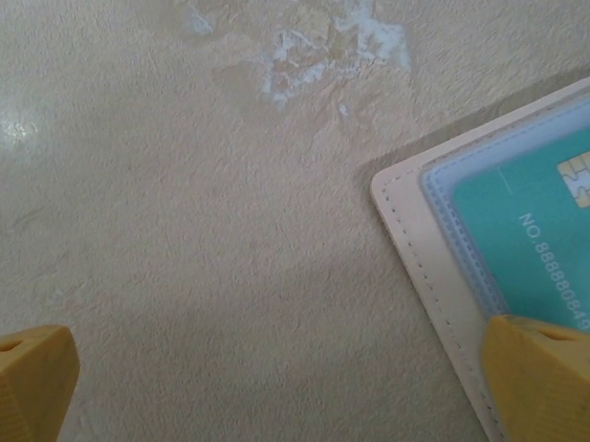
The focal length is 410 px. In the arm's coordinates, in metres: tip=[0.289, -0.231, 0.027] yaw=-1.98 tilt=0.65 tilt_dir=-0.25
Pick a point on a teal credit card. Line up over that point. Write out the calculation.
Teal credit card: at (534, 213)
Spot straight below the gripper: (280, 330)
Offset right in the image: about 0.060 m
Offset up in the image: about 0.029 m
Image right, in the arm's axes = (cos(yaw), sin(yaw)) = (cos(-1.98), sin(-1.98)) = (-0.398, -0.917)
Image up, in the arm's axes = (-sin(yaw), cos(yaw)) = (0.917, -0.398)
Move = offset right * image right + offset up * image up = 0.060 * (-0.398, -0.917) + 0.029 * (0.917, -0.398) = (0.003, -0.067) m
Goal = tip + move = (0.289, -0.231) + (0.003, -0.067) = (0.292, -0.298) m
Distance to move = sqrt(0.003^2 + (-0.067)^2) = 0.067 m
Lined up to begin with (within 0.02 m)? 0.067 >= 0.02, so no
